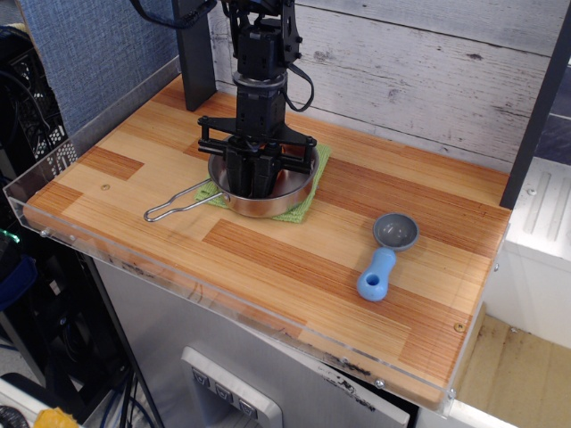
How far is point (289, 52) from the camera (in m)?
0.406
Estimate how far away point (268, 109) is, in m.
0.420
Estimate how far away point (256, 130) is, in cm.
43.2
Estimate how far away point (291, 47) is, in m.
0.408
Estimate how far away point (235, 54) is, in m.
0.416
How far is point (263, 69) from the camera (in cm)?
40.4
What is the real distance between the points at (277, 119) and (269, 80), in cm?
4.2
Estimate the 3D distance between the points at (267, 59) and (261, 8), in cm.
5.5
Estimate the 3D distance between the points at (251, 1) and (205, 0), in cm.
3.8
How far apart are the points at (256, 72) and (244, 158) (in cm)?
7.9
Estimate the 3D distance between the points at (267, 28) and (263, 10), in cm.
5.3
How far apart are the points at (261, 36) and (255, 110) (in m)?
0.057
